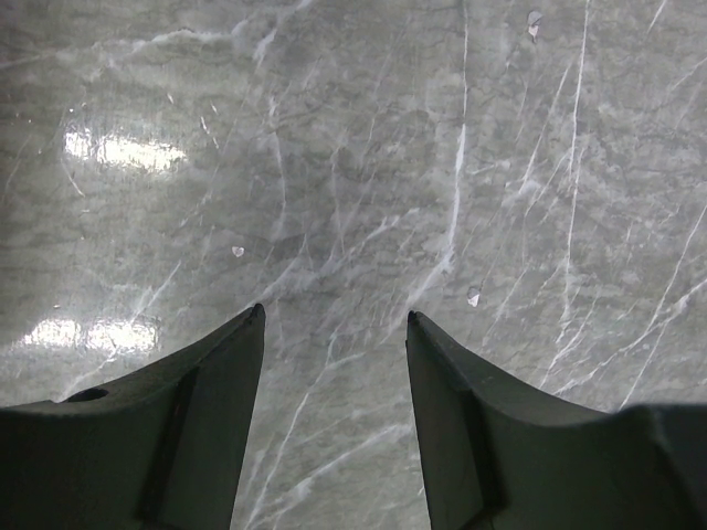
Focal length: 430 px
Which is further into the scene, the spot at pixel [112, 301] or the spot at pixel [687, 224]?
the spot at pixel [687, 224]
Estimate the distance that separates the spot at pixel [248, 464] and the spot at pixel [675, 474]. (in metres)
0.305 m
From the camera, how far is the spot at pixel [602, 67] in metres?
0.322 m
